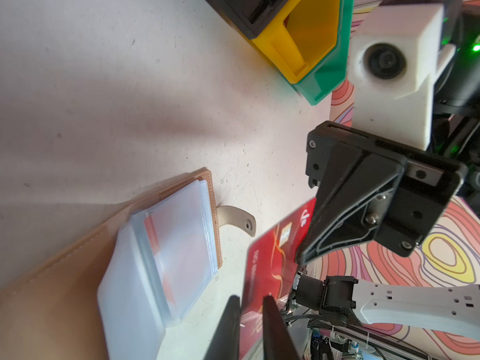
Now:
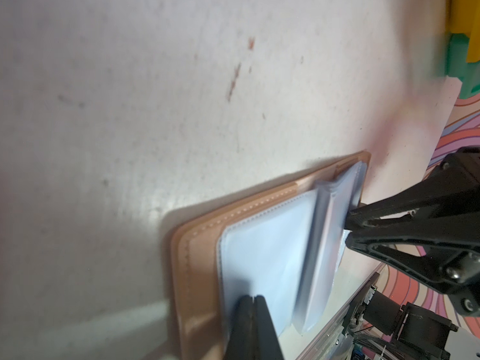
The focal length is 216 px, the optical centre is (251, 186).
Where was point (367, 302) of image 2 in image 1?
[295, 287]
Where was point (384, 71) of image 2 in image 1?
[193, 111]
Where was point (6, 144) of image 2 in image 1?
out of view
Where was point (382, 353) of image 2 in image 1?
[332, 327]
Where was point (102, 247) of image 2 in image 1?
out of view
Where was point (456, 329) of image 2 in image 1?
[357, 281]
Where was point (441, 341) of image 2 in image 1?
[349, 294]
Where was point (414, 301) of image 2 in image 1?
[344, 272]
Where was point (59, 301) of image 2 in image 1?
out of view
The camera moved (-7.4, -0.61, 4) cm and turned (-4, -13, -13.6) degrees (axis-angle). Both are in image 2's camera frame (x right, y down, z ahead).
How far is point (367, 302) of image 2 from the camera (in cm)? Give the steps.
Same point in image 1: (295, 287)
Lens distortion: small, but non-square pixels can throw off triangulation
Estimated depth ~ 43.4 cm
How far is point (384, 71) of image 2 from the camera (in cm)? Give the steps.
Same point in image 1: (193, 111)
Lens distortion: small, but non-square pixels can throw off triangulation
Estimated depth ~ 13.4 cm
